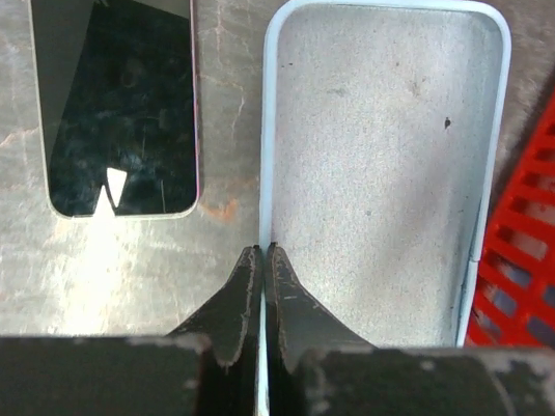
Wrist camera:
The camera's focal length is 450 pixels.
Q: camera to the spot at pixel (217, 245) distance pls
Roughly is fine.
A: It's roughly 0.24 m from the lens.
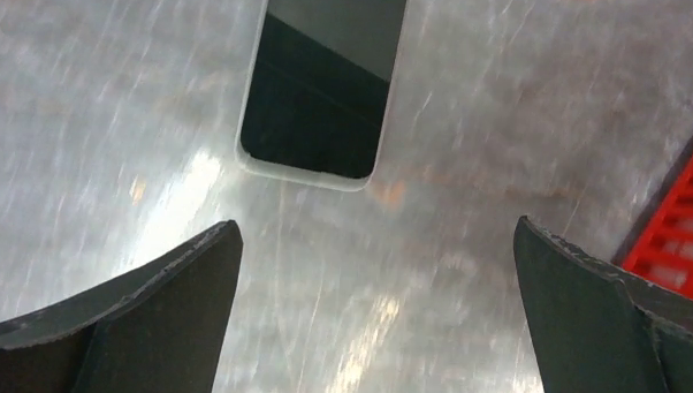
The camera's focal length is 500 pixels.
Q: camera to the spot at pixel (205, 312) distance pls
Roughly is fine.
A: It's roughly 0.12 m from the lens.
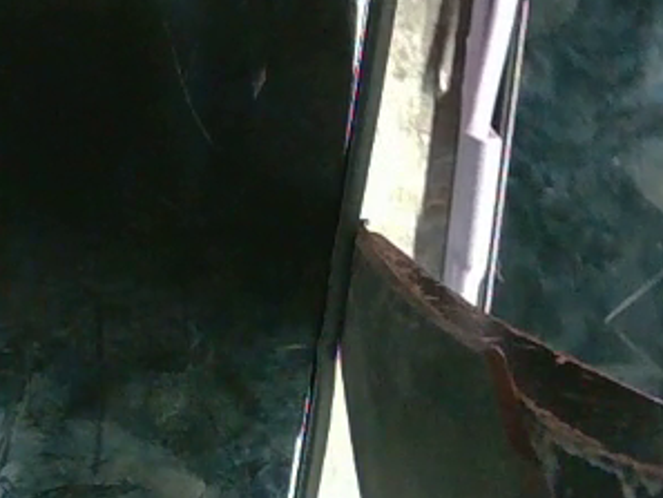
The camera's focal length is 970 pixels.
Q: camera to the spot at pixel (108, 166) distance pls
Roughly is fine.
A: It's roughly 0.13 m from the lens.
